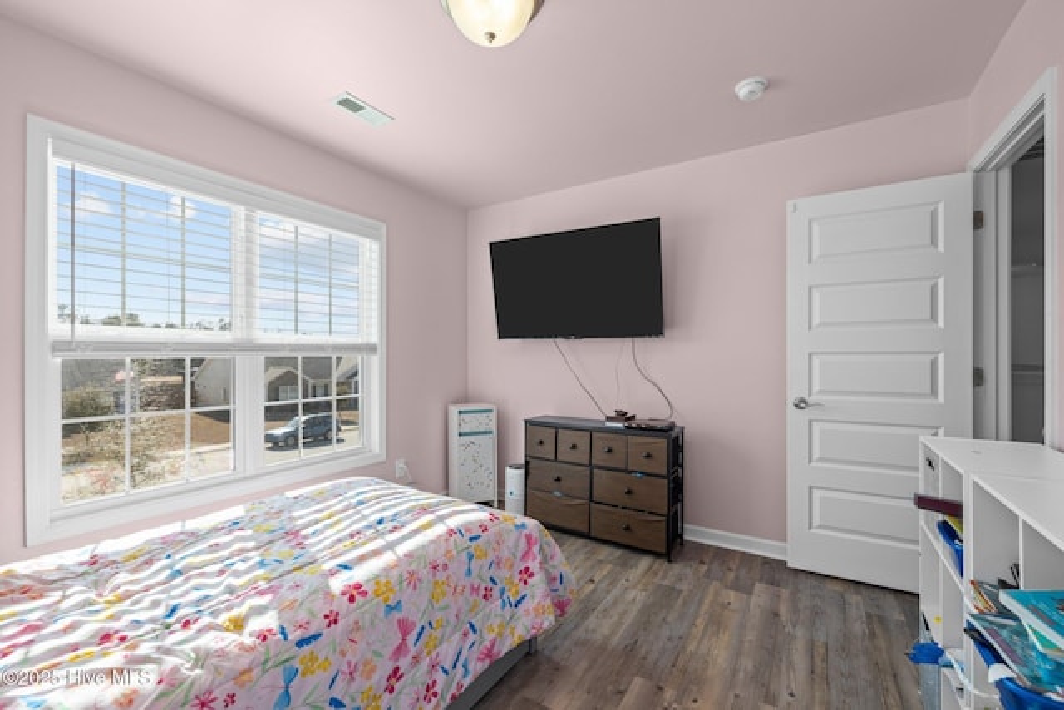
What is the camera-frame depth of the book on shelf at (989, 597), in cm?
115.9
